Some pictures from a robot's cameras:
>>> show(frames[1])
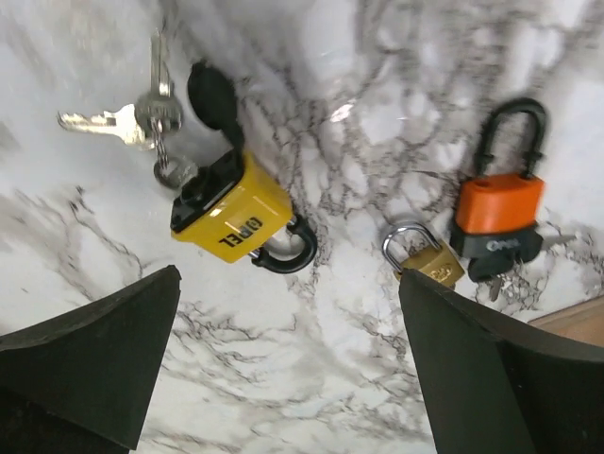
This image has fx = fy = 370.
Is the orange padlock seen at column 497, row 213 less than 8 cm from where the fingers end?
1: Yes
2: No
2
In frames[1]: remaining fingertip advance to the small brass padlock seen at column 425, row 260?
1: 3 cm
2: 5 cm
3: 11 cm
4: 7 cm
2
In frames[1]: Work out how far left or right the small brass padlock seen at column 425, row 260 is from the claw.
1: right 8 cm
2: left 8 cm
1
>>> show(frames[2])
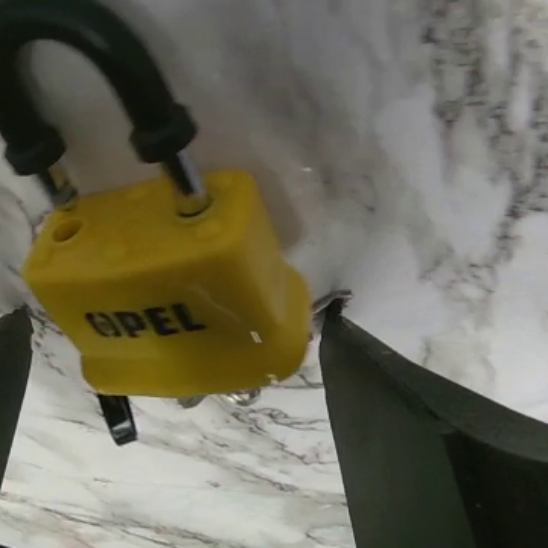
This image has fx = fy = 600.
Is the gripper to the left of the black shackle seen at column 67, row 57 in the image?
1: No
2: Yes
1
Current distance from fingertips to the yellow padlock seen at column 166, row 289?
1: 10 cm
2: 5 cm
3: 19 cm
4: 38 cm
2
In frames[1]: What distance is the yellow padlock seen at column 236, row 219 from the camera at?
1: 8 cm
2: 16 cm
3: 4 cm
2
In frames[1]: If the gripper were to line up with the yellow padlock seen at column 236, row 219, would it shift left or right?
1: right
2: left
2
